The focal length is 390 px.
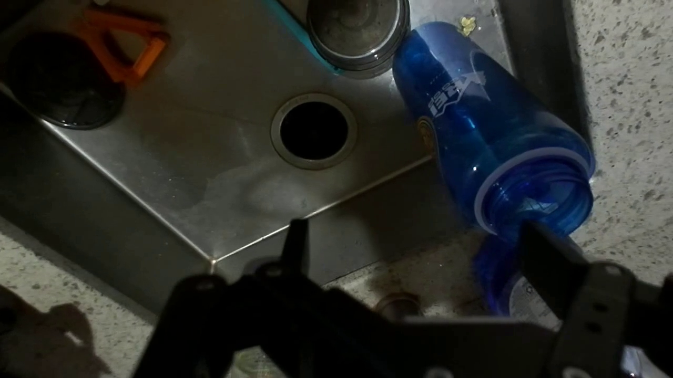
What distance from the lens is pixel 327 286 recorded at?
0.47m

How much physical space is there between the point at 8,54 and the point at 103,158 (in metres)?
0.14

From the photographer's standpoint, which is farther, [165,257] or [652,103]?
[165,257]

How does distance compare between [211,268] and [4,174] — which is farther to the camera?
[211,268]

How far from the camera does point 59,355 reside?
48.2 cm

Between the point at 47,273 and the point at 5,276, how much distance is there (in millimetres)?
40

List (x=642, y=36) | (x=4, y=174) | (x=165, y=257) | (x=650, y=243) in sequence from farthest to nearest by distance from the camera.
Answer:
(x=165, y=257) → (x=650, y=243) → (x=4, y=174) → (x=642, y=36)

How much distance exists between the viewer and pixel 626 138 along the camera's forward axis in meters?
0.36

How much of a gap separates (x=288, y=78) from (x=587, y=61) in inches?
11.97

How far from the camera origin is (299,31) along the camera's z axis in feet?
1.41

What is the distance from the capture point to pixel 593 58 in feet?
1.03

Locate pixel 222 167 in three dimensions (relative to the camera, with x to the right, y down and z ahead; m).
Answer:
(-0.160, -0.030, 0.529)

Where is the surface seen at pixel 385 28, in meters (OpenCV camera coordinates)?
(0.050, -0.178, 0.424)

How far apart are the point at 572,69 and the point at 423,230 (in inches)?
8.88

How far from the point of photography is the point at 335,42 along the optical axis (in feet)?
1.41

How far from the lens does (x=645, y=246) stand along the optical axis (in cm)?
46.8

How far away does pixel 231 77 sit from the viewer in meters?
0.46
